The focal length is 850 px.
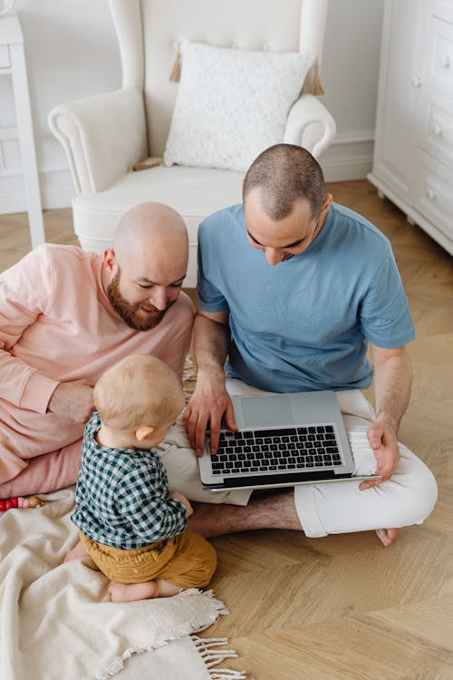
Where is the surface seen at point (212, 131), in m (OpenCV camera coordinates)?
(-0.05, -0.69, 2.85)

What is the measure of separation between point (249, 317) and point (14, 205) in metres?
1.95

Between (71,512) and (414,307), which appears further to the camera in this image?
(414,307)

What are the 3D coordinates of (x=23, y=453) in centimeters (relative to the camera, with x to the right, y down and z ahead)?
(-47, 26, 197)

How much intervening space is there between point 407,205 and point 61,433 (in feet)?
6.21

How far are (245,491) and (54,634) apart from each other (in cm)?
51

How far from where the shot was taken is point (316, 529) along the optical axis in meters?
1.88

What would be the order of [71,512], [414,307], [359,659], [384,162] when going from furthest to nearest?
[384,162]
[414,307]
[71,512]
[359,659]

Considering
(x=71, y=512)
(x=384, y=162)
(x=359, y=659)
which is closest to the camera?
(x=359, y=659)

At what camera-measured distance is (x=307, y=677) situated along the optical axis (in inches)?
64.4

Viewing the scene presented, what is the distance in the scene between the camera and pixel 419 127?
3.15 m

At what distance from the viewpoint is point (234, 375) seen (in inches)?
84.1

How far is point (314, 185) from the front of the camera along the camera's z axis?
163 centimetres

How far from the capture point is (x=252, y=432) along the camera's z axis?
1.89m

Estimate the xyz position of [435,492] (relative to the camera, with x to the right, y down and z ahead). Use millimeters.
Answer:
(459, 335, 1875)

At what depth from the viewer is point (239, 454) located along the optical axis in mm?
1855

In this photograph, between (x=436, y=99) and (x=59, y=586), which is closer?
(x=59, y=586)

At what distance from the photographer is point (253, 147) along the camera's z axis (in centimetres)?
280

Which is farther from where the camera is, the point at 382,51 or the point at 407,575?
the point at 382,51

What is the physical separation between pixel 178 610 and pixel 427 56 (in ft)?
7.24

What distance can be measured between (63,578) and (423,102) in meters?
2.17

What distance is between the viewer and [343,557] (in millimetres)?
1920

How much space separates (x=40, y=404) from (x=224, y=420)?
411mm
